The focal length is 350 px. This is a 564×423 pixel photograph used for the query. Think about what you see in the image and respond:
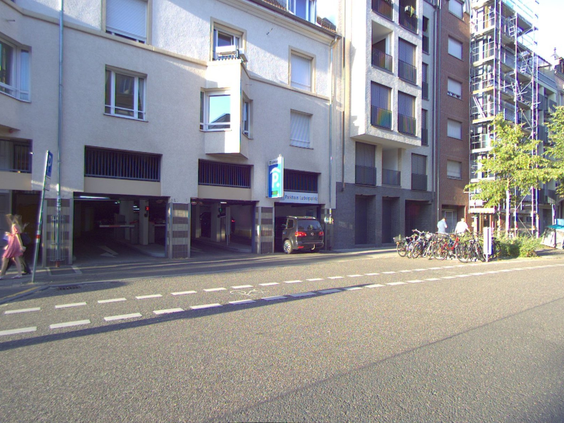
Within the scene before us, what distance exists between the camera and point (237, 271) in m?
10.1

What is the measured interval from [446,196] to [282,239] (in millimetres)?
14675

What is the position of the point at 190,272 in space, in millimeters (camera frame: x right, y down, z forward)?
(-2603, 1670, 9793)

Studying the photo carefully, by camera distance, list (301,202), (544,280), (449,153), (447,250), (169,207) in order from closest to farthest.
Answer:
(544,280)
(169,207)
(447,250)
(301,202)
(449,153)

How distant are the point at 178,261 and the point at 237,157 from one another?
5151 mm

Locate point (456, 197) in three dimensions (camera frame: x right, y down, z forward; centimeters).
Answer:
(1249, -96, 2555)

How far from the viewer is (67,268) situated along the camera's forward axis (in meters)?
9.84

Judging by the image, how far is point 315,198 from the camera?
17563 millimetres

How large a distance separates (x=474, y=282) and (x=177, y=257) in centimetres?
934

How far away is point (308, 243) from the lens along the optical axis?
15.3 meters

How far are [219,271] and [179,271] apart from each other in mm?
1204

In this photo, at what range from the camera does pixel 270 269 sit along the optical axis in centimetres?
1047

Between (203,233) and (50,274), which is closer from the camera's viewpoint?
(50,274)

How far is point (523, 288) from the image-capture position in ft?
25.1

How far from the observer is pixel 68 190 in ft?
35.6

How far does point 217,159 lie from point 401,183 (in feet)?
40.7

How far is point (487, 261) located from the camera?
1286cm

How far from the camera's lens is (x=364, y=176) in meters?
19.7

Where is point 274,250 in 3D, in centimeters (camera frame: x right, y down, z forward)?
(-36, 169, 1558)

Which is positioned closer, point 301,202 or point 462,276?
point 462,276

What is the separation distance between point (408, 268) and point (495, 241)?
6.63 m

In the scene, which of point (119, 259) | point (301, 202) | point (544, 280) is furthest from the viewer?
point (301, 202)
